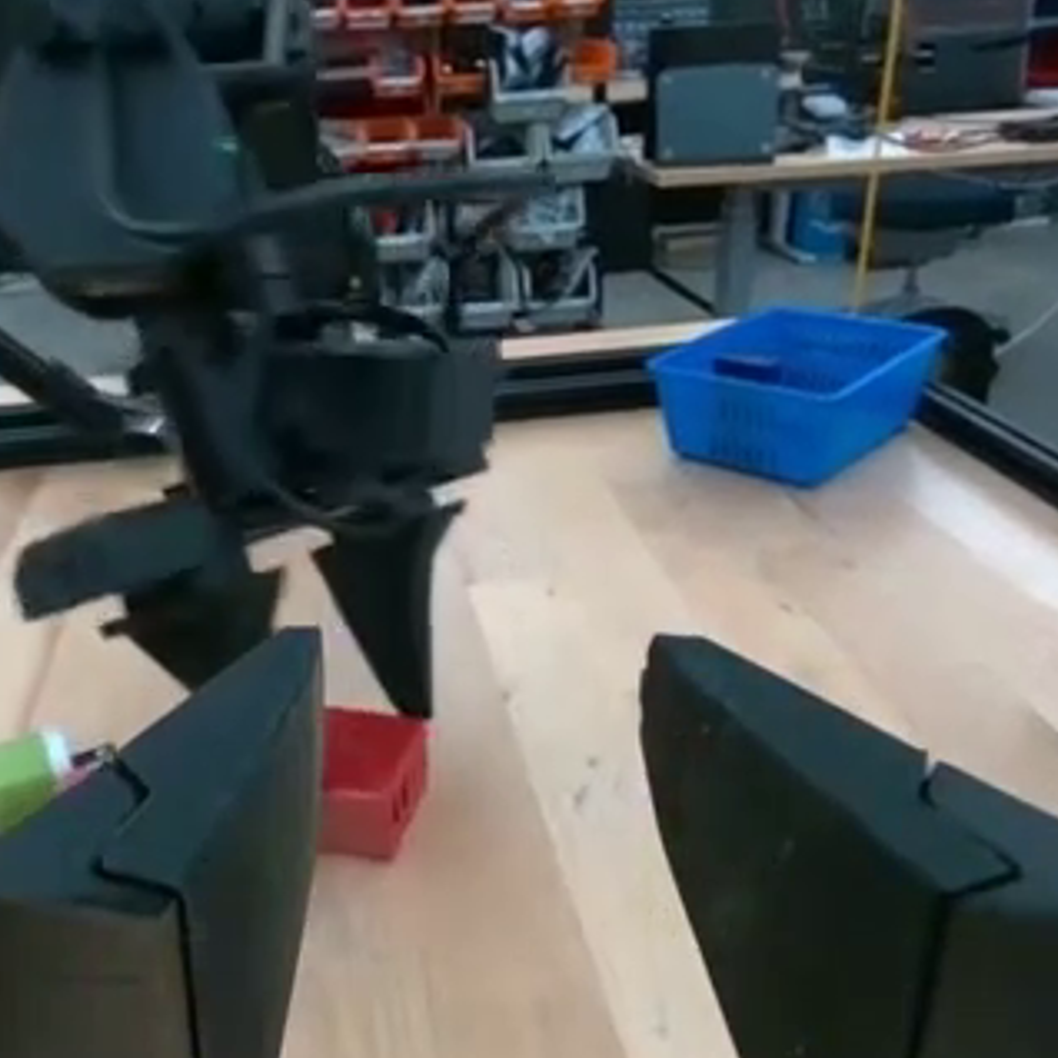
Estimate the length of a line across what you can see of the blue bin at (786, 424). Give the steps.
Actual span ≈ 14.8 cm
Opposite edges: (658, 381), (912, 411)
Span in pixels = √((912 - 658)² + (411 - 381)²) = 256 px
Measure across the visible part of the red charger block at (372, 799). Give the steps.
Actual span ≈ 4.7 cm
Opposite edges: (370, 856), (377, 713)
Span in pixels = √((377 - 370)² + (856 - 713)²) = 143 px
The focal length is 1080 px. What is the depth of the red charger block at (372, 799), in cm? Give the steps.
Depth = focal length × actual span / span in pixels = 1080 × 4.7 / 143 = 35.5 cm
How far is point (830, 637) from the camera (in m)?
0.44
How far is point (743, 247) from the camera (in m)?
2.53
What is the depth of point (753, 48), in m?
2.10
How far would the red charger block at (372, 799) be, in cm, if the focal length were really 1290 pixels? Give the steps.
Depth = focal length × actual span / span in pixels = 1290 × 4.7 / 143 = 42.4 cm
